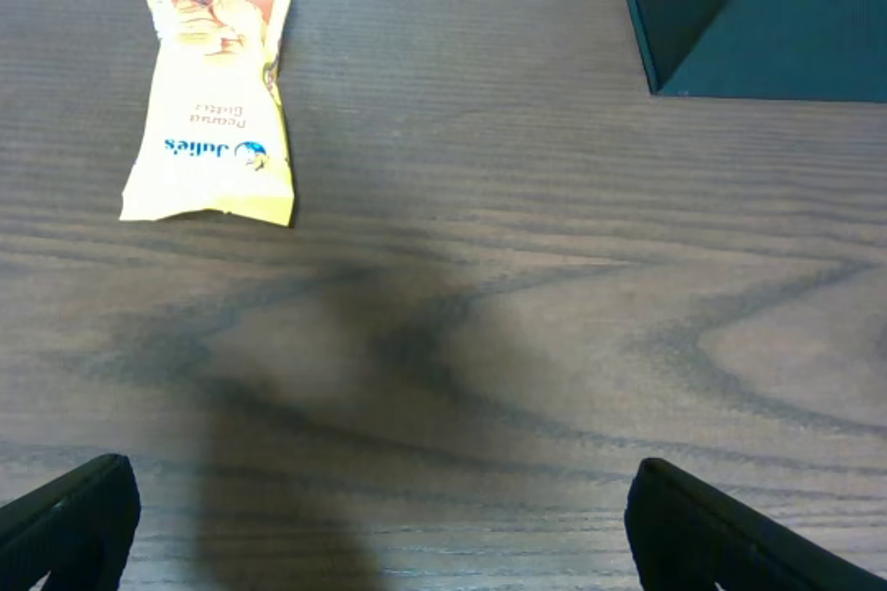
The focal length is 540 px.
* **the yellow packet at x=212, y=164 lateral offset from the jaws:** 64 millimeters to the left.
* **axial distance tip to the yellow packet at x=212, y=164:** 137 millimeters.
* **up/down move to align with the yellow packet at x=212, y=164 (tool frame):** 27 millimeters up.
